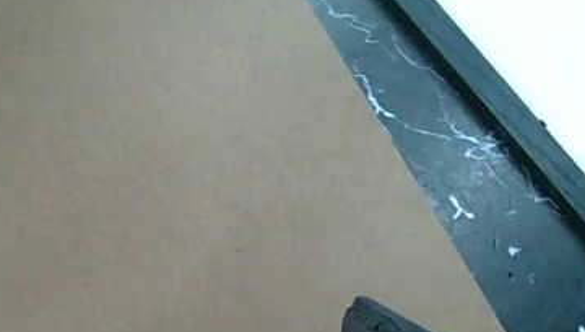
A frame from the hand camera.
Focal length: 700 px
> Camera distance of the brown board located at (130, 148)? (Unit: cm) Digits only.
35.9
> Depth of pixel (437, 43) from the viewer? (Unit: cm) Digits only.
36.7
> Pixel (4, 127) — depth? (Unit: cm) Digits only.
35.1
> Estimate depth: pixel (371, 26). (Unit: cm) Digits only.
37.2
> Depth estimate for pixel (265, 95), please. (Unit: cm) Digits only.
36.6
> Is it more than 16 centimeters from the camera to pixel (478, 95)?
Yes.
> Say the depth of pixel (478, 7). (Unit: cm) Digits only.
36.9
